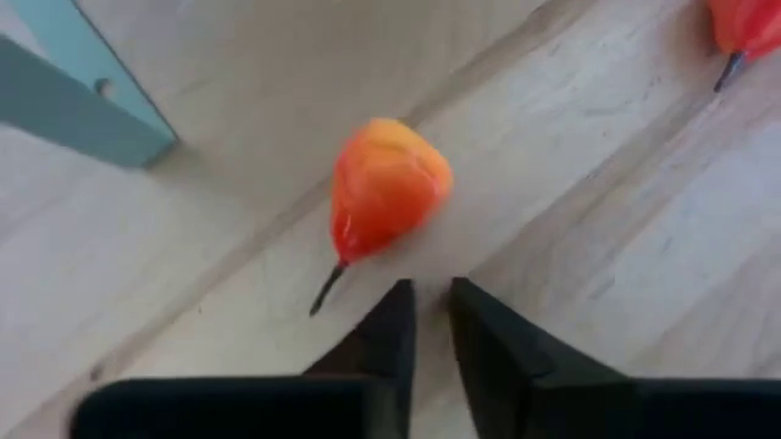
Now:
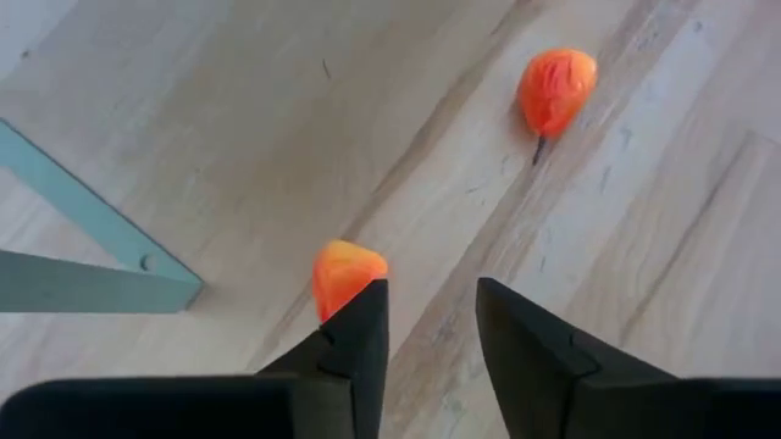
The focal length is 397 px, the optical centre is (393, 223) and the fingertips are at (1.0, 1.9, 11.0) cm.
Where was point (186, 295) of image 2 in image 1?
[150, 149]
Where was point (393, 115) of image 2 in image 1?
out of view
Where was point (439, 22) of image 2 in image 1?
out of view
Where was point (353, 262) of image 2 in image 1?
[410, 155]
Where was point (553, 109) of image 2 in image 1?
[764, 18]
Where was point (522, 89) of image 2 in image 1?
out of view
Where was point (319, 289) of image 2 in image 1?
[343, 186]
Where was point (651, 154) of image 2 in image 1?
out of view
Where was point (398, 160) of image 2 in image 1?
[502, 37]
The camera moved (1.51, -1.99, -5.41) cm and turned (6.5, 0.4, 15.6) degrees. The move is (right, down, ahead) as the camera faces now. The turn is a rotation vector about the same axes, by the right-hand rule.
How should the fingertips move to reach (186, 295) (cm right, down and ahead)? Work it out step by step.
In image 1: (150, 149)
Lens distortion: small
With the camera's turn undone = (150, 149) rotated by (-6.5, -0.4, -15.6) degrees = (143, 262)
Parallax in x = 143 - 186 = -43 px
Pixels from centre = 143 - 393 = -250 px
Depth = (focal length * move right - pixels from centre * move ahead) / parallax = (397 * 1.51 - (-250) * (-5.41)) / (-43) = (599.47 - 1352.5) / (-43) = -753.03 / (-43) = 17.5 cm
Right of the camera = (x - centre x) * depth / focal length = (186 - 393) * 17.5 / 397 = -9.1 cm
Down from the camera = (y - centre y) * depth / focal length = (295 - 223) * 17.5 / 397 = 3.2 cm
From the fingertips = (right, down, depth) - fingertips = (-9.1, 3.2, 17.5) - (1.0, 1.9, 11.0) = (-10.1, 1.3, 6.5) cm
Between the fingers? no
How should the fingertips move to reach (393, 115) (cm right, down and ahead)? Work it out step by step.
In image 1: out of view, so can't triangulate
Depth: about 18.5 cm
Right of the camera = (x - centre x) * depth / focal length = (393 - 393) * 18.5 / 397 = 0.0 cm
Down from the camera = (y - centre y) * depth / focal length = (115 - 223) * 18.5 / 397 = -5.0 cm
From the fingertips = (right, down, depth) - fingertips = (0.0, -5.0, 18.5) - (1.0, 1.9, 11.0) = (-1.0, -6.9, 7.5) cm
Between the fingers? no
